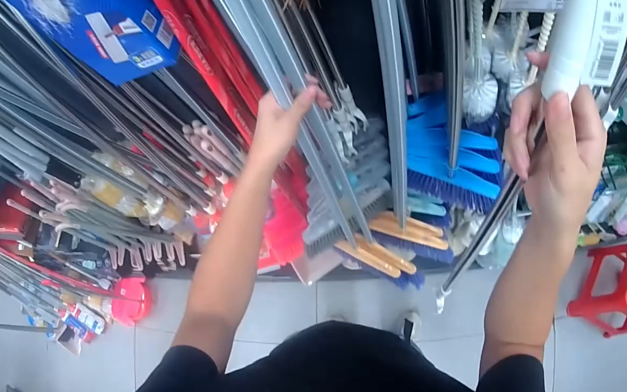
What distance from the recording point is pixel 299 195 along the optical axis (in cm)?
97.6

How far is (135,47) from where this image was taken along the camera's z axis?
1.299 ft

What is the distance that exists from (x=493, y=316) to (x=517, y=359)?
0.07 meters

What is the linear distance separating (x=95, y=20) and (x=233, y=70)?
0.29m

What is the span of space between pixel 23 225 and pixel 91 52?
126.5cm

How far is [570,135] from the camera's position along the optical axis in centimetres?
15.7

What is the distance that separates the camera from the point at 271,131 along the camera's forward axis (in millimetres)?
429

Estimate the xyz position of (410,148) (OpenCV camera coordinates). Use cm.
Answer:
(24.6, -11.8, 80.6)

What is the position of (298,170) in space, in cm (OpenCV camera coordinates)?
(-4.6, -7.6, 99.4)

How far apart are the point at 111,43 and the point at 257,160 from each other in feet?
0.92

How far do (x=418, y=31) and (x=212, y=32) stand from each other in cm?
44.7

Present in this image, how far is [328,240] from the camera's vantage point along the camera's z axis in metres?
1.04

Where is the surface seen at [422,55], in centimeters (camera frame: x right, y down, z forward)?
(27.2, -34.4, 72.9)

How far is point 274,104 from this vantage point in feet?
1.40

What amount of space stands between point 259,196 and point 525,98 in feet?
1.15

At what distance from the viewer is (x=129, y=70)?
44.5cm

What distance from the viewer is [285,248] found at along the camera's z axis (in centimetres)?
105.3

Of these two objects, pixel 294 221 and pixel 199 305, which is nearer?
pixel 199 305

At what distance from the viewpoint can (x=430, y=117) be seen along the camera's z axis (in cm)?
78.6
